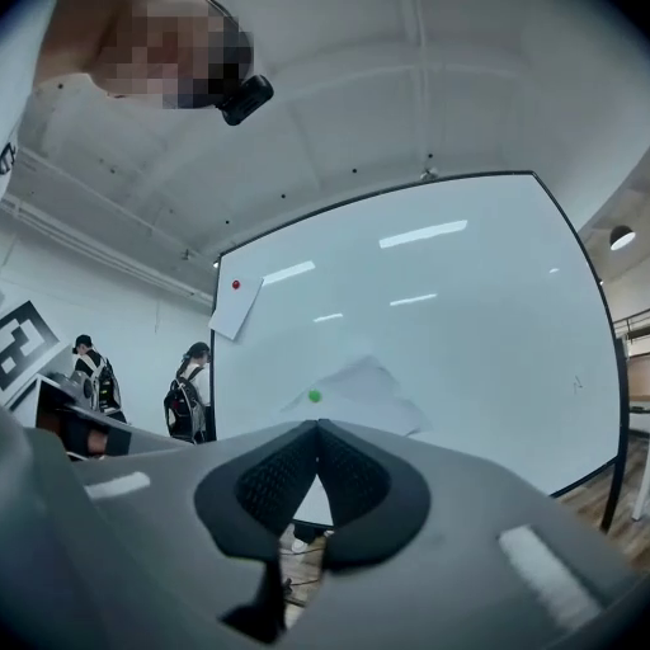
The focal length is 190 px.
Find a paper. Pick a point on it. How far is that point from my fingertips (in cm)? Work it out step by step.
Where the fingertips would meet: at (306, 413), depth: about 10.7 cm
Paper: at (236, 298), depth: about 56.0 cm
Ahead = object depth - fingertip depth = 56.0 - 10.7 = 45.3 cm
Right of the fingertips: about -24.3 cm
Down from the fingertips: about -12.6 cm
Total distance = sqrt(ahead^2 + right^2 + down^2) = sqrt(45.3^2 + (-24.3)^2 + (-12.6)^2) = 52.9 cm
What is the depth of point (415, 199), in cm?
42.4
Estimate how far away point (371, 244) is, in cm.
44.3
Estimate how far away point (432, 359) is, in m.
0.34
